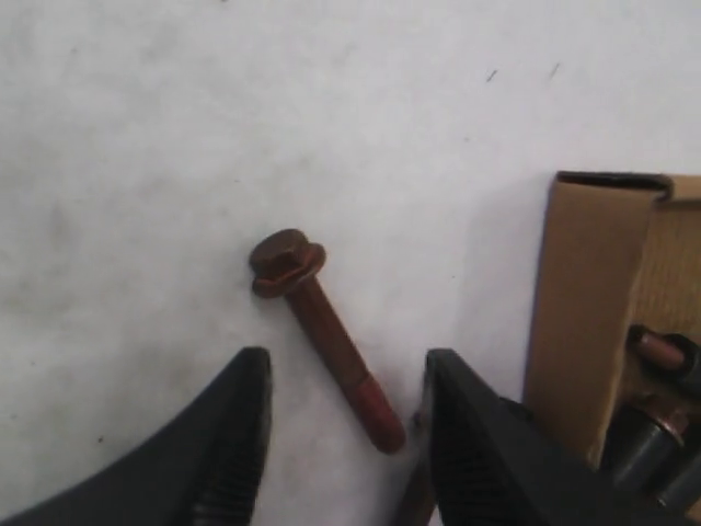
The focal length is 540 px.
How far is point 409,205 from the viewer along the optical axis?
0.159 metres

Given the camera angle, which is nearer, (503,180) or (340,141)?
(340,141)

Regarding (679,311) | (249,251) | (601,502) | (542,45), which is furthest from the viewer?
(679,311)

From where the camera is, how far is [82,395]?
13.4 cm

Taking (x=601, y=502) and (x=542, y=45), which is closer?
(x=601, y=502)

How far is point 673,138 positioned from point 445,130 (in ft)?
0.305

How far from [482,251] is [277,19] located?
0.300 feet

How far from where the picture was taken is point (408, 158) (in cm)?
15.6

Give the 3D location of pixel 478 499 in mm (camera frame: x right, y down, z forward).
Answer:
(19, 39, 82)

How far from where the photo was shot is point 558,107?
0.568ft

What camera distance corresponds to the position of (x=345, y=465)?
164 mm

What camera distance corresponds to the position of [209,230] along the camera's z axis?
0.456 ft

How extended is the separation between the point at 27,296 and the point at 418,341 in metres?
0.106

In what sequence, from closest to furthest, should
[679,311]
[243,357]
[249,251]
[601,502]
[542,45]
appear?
[601,502]
[243,357]
[249,251]
[542,45]
[679,311]

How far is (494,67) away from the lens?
162 mm

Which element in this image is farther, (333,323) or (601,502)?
(333,323)

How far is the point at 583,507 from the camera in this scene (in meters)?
0.063

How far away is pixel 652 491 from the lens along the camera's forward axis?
0.193 meters

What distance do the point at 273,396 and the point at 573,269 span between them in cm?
9.5

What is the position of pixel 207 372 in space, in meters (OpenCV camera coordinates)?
(-0.038, 0.035, 0.144)

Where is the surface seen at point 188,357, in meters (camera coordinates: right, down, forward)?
(-0.042, 0.031, 0.142)

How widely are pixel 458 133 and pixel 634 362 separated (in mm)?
112

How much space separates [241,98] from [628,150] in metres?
0.133
